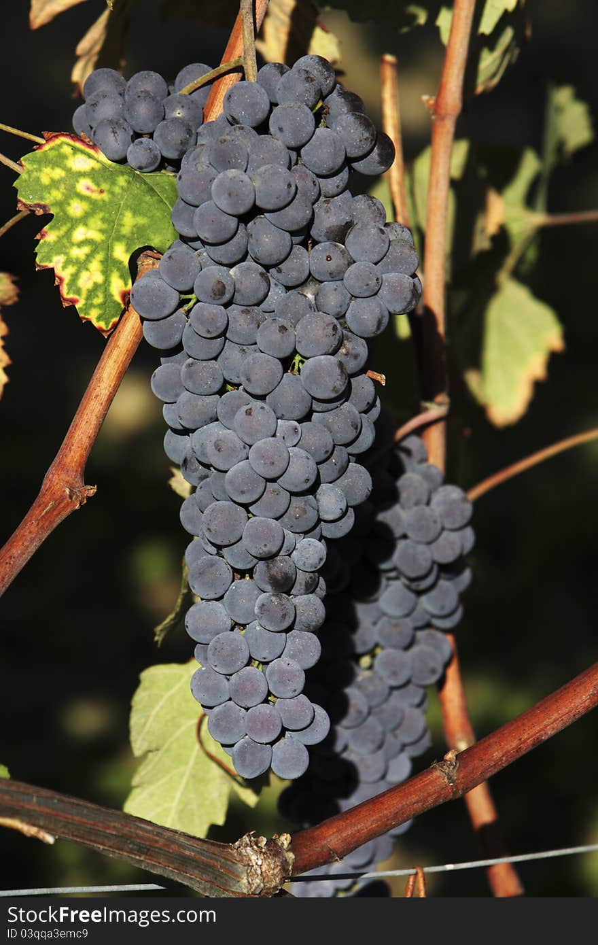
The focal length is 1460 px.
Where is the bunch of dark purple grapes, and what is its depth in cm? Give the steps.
Pixel: (273, 385)
Endpoints: (251, 777), (285, 68)
Apparent size = √((285 − 251)² + (777 − 68)²) = 710 px
Actual size ≈ 22.5 cm
Distance = focal length × actual size ÷ apparent size = 1460 × 22.5 ÷ 710 = 46.3 cm
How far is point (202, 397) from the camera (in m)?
0.467
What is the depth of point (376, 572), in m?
0.581
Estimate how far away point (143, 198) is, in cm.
47.8
